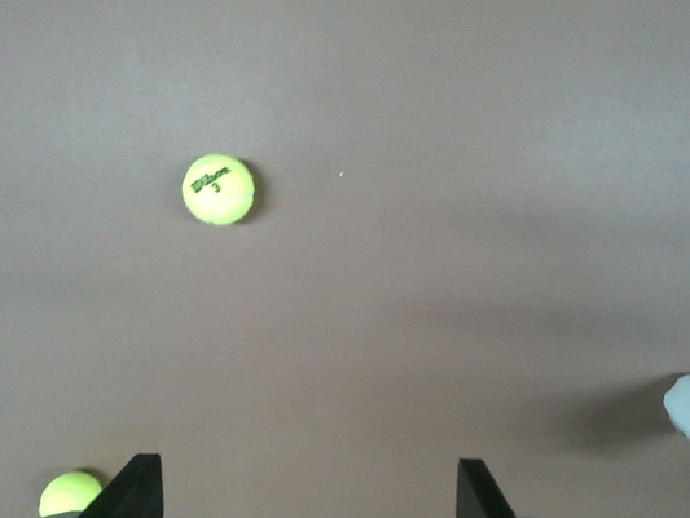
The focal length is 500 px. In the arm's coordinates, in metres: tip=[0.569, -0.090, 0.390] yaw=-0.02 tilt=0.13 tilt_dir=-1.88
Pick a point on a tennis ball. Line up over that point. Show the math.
Tennis ball: pixel (218, 184)
Spot straight below the gripper: (346, 276)
Offset right in the image ≈ -0.117 m
Offset up in the image ≈ 0.101 m
Image right, in the arm's axes = (cos(yaw), sin(yaw)) = (cos(-0.02), sin(-0.02)) = (1.000, -0.020)
Image up, in the arm's axes = (-sin(yaw), cos(yaw)) = (0.020, 1.000)
Move = offset right · image right + offset up · image up = -0.117 · (1.000, -0.020) + 0.101 · (0.020, 1.000) = (-0.115, 0.103) m
Target = tip + move = (0.569, -0.090) + (-0.115, 0.103) = (0.454, 0.013) m
Length of the move = √((-0.115)² + 0.103²) = 0.154 m
Lined up before moving (within 0.02 m)? 0.154 ≥ 0.02, so no
